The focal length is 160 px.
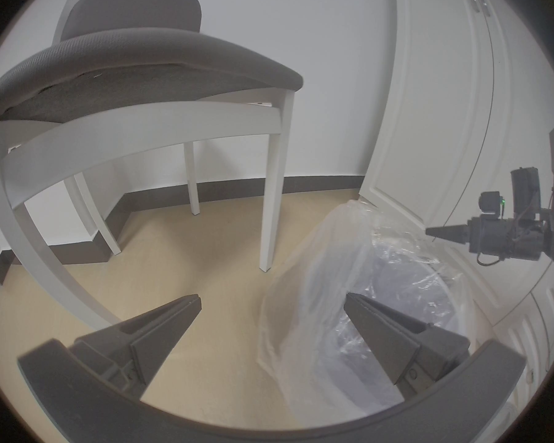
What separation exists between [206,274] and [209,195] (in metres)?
0.382

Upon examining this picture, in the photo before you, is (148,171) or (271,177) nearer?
(271,177)

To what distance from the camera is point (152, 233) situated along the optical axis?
1.544ft

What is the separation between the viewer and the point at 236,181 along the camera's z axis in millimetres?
672

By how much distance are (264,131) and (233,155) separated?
460 mm

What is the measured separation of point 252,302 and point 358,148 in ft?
3.109

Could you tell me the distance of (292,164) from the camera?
736 millimetres

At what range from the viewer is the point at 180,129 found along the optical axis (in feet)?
0.372

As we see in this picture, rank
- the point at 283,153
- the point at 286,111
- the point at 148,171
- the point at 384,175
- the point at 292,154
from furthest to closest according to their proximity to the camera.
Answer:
1. the point at 292,154
2. the point at 384,175
3. the point at 148,171
4. the point at 283,153
5. the point at 286,111

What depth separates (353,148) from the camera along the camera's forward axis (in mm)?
810

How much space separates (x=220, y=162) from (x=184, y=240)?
338 mm

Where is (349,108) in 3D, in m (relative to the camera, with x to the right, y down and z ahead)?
(0.368, -0.561, 0.652)

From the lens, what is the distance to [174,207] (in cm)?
60.6

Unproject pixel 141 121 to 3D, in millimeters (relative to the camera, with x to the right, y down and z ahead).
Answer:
(-103, -76, 83)

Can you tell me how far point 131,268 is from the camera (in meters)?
0.347

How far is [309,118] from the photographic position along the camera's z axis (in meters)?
0.620

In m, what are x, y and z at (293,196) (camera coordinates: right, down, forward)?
(0.082, -0.129, 0.805)

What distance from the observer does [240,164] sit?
2.096 ft

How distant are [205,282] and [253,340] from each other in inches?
7.36

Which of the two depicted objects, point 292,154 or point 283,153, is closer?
point 283,153

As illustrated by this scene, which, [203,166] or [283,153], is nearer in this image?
[283,153]

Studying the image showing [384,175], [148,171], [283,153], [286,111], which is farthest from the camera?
[384,175]

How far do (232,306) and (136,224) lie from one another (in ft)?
1.653
